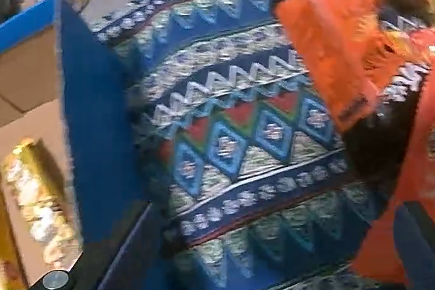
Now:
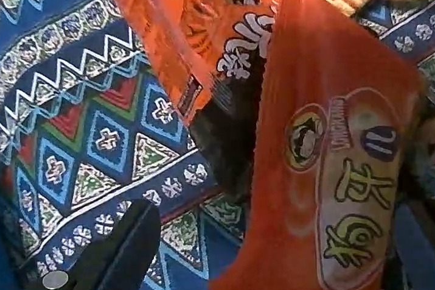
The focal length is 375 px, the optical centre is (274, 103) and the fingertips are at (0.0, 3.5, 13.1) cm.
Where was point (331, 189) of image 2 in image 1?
out of view
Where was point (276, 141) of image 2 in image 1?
[421, 139]
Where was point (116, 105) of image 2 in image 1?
[280, 108]
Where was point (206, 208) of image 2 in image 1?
[344, 190]
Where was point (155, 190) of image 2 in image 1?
[307, 173]
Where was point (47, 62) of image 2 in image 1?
[222, 65]
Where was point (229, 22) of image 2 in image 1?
[393, 65]
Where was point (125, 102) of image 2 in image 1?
[287, 107]
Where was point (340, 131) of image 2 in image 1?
out of view
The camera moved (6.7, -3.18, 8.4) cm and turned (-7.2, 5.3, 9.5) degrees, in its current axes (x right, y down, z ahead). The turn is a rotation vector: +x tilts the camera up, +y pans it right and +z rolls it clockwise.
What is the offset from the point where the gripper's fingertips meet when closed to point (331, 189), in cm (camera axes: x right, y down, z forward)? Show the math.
Match in image 1: out of view, so can't triangulate
Depth ≈ 12.0 cm
Right of the camera = (x − centre x) × depth ÷ focal length = (331 − 274) × 12.0 ÷ 375 = 1.8 cm
Down from the camera = (y − centre y) × depth ÷ focal length = (189 − 103) × 12.0 ÷ 375 = 2.8 cm
From the fingertips = (right, down, depth) − fingertips = (1.8, 2.8, 12.0) − (0.0, 3.5, 13.1) = (1.8, -0.7, -1.1) cm
Between the fingers? yes
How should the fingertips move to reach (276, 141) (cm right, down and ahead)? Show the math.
Match in image 1: (421, 139)
Lens distortion: too large to triangulate
Depth ≈ 13.1 cm
Right of the camera = (x − centre x) × depth ÷ focal length = (276 − 274) × 13.1 ÷ 375 = 0.1 cm
Down from the camera = (y − centre y) × depth ÷ focal length = (141 − 103) × 13.1 ÷ 375 = 1.3 cm
From the fingertips = (right, down, depth) − fingertips = (0.1, 1.3, 13.1) − (0.0, 3.5, 13.1) = (0.1, -2.2, 0.0) cm
Between the fingers? no
